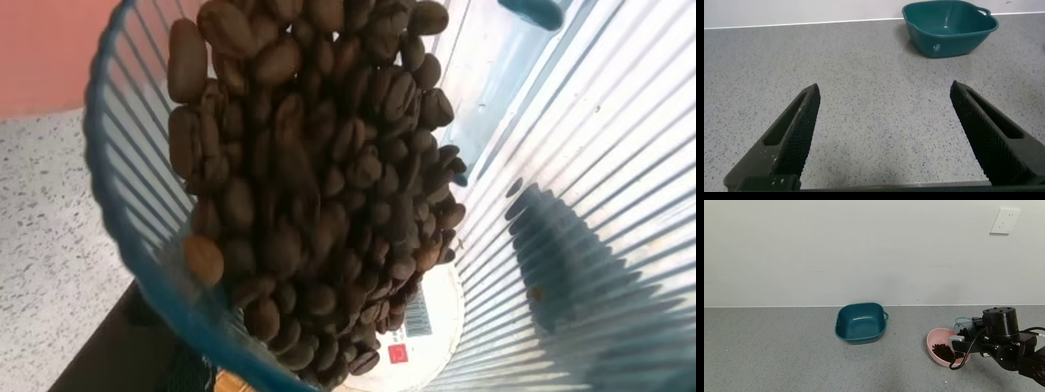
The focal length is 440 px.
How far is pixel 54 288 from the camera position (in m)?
0.245

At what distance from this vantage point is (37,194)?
18.8cm

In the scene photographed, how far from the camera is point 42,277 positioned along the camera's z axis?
0.752 ft

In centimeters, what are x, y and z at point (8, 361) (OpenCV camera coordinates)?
(-20.6, 10.0, 25.7)

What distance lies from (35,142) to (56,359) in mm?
212

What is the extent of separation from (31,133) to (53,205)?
0.048m

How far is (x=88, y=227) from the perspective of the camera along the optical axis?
9.19 inches

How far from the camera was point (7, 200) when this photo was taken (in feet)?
0.579

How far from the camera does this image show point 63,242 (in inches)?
8.81

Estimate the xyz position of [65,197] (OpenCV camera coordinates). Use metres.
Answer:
(-0.133, 0.001, 0.203)

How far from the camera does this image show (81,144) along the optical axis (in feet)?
0.623

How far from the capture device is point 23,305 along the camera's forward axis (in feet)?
0.766

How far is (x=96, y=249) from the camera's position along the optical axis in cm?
25.4

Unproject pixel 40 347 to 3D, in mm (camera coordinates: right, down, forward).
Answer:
(-201, 99, 276)
